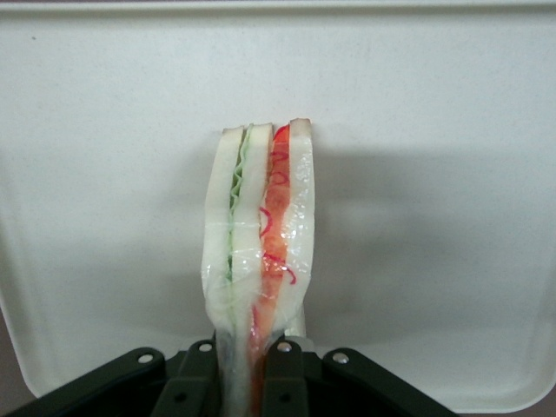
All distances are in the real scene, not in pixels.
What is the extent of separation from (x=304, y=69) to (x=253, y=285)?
0.120 m

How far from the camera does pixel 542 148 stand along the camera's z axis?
7.72 inches

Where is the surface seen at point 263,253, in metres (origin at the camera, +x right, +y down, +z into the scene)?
(-0.007, 0.017, 0.142)

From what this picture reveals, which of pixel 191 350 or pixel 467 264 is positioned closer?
pixel 191 350

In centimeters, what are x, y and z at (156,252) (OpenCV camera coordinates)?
(-8.0, 2.5, 21.8)

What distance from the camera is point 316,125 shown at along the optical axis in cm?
19.2

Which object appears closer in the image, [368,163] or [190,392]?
[190,392]

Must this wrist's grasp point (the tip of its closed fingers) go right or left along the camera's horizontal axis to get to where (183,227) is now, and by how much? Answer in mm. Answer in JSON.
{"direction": "left", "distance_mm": 49}

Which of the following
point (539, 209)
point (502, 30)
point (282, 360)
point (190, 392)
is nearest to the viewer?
point (190, 392)

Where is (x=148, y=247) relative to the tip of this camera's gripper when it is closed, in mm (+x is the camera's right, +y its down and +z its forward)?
(-72, -30, 53)

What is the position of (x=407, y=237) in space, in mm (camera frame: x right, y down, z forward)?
(81, 16, 214)

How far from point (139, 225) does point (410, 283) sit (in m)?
0.180

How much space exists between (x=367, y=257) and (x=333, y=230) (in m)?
0.030

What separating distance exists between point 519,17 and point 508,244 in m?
0.130

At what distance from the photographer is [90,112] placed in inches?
7.49

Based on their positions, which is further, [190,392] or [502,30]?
[502,30]

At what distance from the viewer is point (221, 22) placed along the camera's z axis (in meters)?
0.176

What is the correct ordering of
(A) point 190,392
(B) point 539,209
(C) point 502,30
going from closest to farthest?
(A) point 190,392 < (C) point 502,30 < (B) point 539,209

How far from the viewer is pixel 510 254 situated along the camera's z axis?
0.713 ft

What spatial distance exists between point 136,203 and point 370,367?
0.539 feet

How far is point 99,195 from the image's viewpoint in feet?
0.674

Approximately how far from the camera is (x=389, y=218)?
0.210 m

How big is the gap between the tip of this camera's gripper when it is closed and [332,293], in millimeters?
79

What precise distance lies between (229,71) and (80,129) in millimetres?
93

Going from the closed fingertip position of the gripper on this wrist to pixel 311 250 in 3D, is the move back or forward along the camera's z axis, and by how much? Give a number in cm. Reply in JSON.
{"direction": "back", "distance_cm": 1.9}

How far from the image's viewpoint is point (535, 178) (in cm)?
20.2

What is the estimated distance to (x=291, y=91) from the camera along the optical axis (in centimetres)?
18.7
